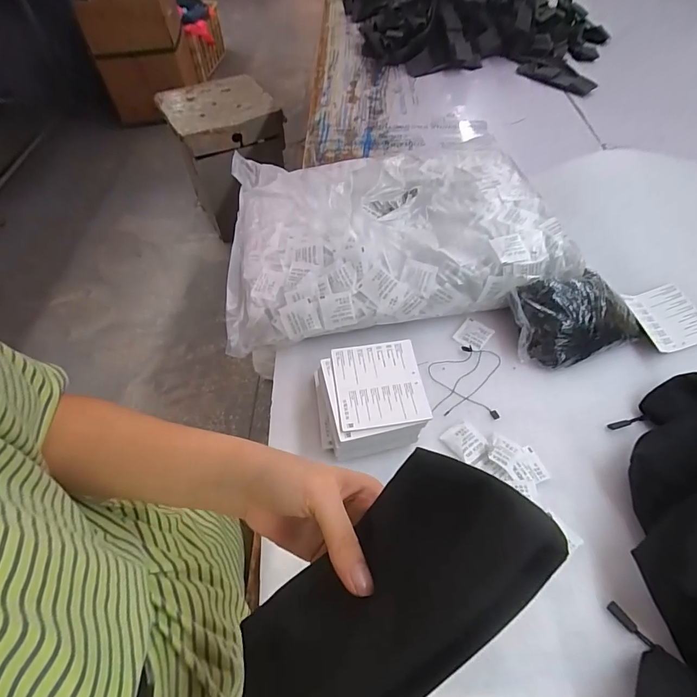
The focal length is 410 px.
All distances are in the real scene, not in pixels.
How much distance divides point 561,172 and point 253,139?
134.3 cm

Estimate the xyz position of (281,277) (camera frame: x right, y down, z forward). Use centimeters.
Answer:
(-8.5, -9.0, 51.8)

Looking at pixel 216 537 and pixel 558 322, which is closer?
pixel 216 537

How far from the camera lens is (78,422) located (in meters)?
0.327

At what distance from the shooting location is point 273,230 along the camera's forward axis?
55.5 cm

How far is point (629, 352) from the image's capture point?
20.00 inches

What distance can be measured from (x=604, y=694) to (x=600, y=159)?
697 millimetres

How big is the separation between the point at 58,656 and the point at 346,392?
0.946ft

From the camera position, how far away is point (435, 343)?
0.531 meters

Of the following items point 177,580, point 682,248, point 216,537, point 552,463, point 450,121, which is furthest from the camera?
point 450,121

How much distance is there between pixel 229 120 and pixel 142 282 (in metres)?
0.812

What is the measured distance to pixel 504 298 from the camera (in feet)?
1.727

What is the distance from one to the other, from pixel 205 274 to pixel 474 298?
163.8cm

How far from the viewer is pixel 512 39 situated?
1.064 meters

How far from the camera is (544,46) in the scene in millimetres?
1039

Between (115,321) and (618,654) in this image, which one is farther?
(115,321)

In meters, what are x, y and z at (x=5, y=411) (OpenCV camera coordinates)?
(-0.198, 0.037, 0.236)

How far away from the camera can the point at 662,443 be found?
416 millimetres

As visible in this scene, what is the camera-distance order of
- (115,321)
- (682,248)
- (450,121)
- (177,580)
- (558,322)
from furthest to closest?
1. (115,321)
2. (450,121)
3. (682,248)
4. (558,322)
5. (177,580)

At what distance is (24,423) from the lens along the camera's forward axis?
25.4 cm

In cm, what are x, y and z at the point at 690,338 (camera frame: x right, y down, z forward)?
(43.4, -1.3, 51.8)

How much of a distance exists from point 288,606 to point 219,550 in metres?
0.162

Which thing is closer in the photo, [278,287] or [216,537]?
[216,537]
